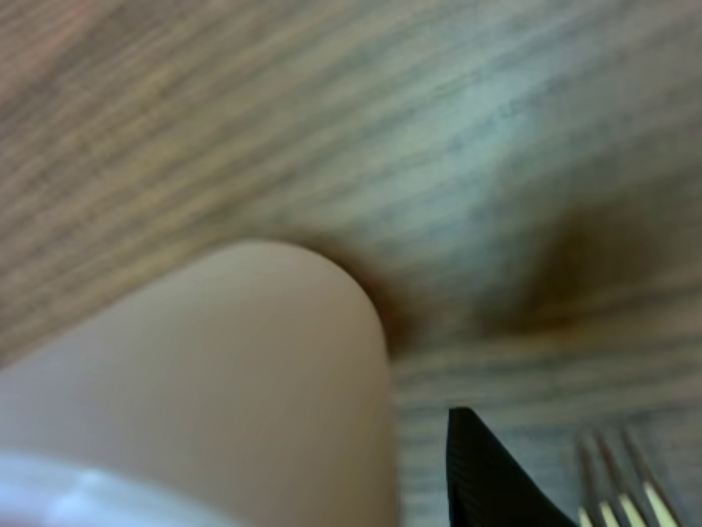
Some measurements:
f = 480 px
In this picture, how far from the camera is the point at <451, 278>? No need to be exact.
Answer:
About 5 in.
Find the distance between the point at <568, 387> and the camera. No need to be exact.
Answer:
About 5 in.
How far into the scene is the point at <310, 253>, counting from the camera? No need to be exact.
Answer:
About 5 in.
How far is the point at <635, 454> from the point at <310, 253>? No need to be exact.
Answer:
About 4 in.
